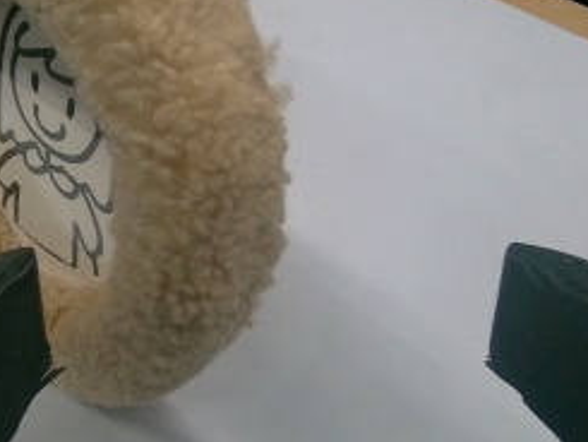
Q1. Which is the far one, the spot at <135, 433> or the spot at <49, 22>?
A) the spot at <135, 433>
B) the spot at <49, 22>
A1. A)

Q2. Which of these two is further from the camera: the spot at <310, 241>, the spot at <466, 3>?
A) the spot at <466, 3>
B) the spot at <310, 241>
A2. A)

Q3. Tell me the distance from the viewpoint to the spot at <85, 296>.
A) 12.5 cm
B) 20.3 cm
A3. A)

